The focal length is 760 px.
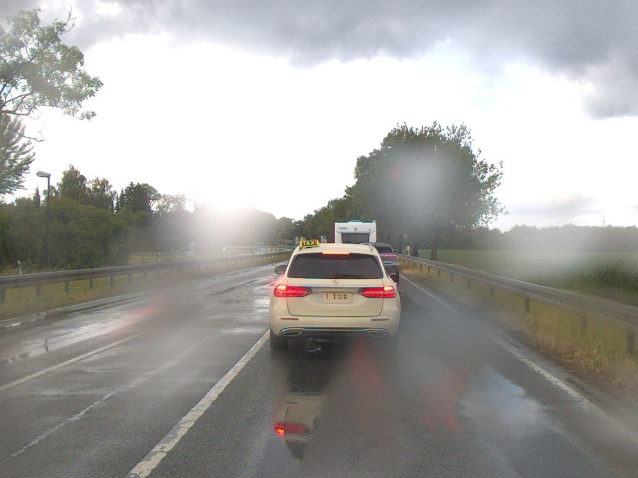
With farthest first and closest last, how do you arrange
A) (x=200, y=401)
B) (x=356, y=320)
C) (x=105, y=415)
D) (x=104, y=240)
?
(x=104, y=240), (x=356, y=320), (x=200, y=401), (x=105, y=415)

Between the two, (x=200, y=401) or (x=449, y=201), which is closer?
(x=200, y=401)

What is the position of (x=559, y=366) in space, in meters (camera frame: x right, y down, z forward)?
(2.95, 1.50, 9.19)

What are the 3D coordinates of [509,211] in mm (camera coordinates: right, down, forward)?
(15430, -2125, 60984)

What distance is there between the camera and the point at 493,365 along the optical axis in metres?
9.40

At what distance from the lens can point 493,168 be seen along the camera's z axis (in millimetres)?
60198

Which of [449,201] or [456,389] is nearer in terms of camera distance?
[456,389]

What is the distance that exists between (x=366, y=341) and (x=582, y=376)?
2704 mm

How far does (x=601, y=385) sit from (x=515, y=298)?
11551 millimetres

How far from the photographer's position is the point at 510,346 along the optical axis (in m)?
11.2

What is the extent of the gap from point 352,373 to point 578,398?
285cm

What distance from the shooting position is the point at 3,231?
168 feet

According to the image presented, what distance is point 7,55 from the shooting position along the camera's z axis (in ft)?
74.8

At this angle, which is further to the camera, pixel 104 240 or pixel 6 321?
pixel 104 240

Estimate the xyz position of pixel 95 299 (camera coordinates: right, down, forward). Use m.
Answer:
(-6.23, 1.61, 21.98)

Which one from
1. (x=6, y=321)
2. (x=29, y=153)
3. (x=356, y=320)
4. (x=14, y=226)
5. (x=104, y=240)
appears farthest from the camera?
(x=29, y=153)

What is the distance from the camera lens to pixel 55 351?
36.6 ft

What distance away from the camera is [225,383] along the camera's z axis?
8.37m

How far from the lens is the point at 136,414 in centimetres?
705

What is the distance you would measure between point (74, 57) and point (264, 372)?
61.6 ft

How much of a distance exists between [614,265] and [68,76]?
2266 cm

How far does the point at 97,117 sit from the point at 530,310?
18670 mm

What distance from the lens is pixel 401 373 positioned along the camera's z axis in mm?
9086
